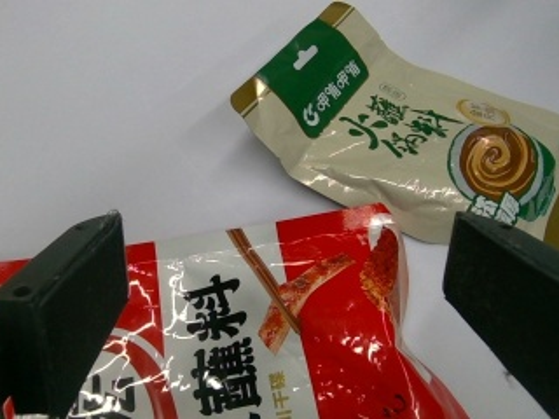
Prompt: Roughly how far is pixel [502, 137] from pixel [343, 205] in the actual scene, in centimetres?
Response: 9.4cm

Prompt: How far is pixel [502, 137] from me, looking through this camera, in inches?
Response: 8.3in

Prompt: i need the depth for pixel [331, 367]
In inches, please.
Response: 5.7in

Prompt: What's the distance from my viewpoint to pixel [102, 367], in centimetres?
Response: 15.0cm

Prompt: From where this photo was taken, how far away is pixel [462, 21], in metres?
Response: 0.284m

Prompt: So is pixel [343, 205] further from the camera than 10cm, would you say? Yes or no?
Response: yes

